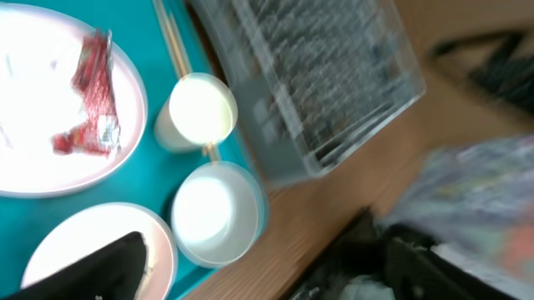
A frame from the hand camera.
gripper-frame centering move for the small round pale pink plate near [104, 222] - left 16.1 cm, then down 10.8 cm
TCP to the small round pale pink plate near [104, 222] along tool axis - 13.6 cm
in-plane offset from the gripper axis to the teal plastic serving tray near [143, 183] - left 14.6 cm, then down 10.3 cm
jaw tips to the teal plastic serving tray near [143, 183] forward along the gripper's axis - 19.8 cm
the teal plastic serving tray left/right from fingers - left 14.6 cm
